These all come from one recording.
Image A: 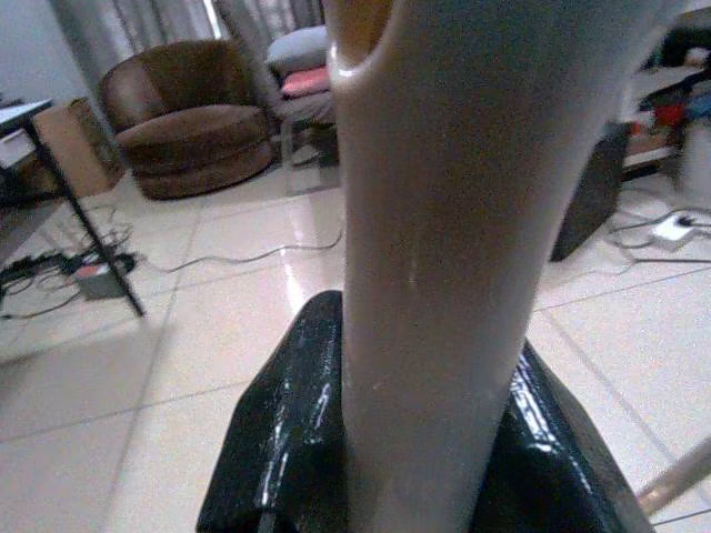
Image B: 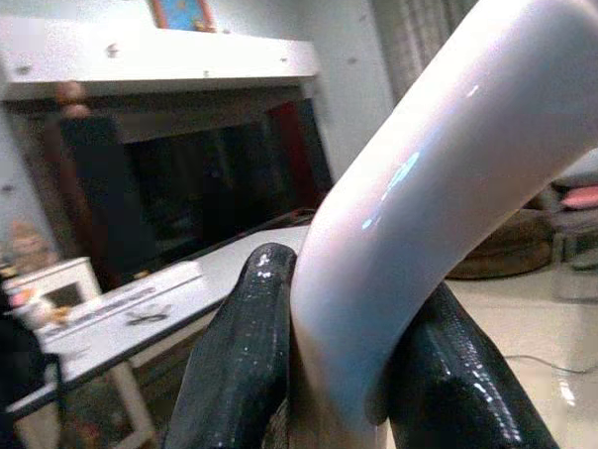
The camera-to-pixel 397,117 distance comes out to 0.06 m.
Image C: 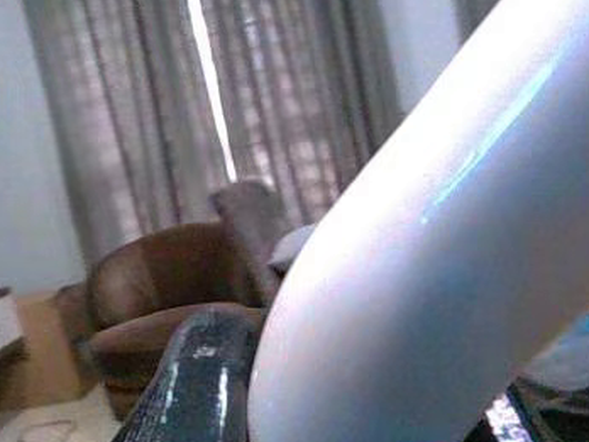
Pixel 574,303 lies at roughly 0.06 m from the camera.
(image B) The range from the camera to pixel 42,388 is 0.83 m.
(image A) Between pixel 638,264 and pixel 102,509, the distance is 1.33 m.
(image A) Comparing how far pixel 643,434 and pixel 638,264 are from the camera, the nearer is pixel 643,434.
